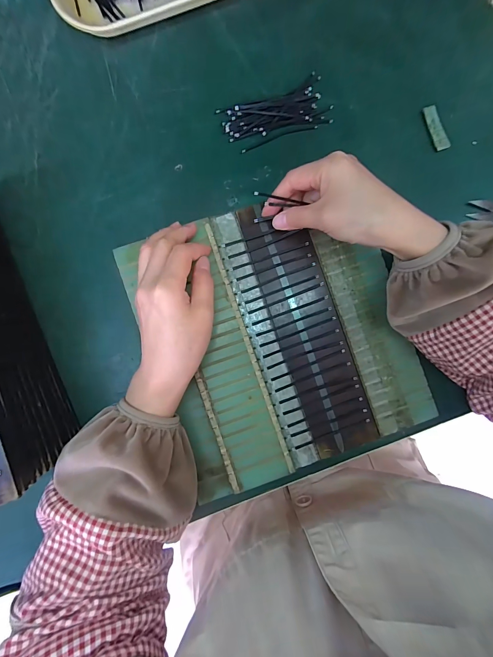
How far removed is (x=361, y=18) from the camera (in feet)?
1.034

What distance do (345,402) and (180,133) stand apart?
328 millimetres

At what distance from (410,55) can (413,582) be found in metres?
0.475

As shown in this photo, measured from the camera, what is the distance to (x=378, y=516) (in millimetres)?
229

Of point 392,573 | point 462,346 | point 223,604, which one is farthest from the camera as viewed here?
point 462,346

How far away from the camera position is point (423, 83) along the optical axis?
0.318 meters

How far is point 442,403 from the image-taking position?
0.310 metres

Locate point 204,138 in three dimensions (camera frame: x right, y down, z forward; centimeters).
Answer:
(-4.4, -19.8, 31.0)

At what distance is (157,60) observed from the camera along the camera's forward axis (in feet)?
1.011

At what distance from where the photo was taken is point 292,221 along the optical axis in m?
0.279

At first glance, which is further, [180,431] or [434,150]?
[434,150]

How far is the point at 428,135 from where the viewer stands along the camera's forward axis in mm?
316

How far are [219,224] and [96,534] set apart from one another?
0.282 meters

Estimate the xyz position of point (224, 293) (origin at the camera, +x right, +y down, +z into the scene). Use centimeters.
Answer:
(-2.2, -3.5, 29.8)

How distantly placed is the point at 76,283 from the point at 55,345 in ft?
0.215

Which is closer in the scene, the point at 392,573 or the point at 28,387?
the point at 392,573

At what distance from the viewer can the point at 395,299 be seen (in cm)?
25.9

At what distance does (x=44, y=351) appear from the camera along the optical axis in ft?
0.958

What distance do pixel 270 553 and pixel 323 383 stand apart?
0.154 m

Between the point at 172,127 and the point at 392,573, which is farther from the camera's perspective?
the point at 172,127

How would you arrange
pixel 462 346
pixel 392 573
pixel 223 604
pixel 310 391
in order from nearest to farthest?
pixel 392 573, pixel 223 604, pixel 462 346, pixel 310 391

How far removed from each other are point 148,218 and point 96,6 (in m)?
0.219

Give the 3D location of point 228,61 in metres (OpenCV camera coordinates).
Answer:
(-0.018, -0.278, 0.308)
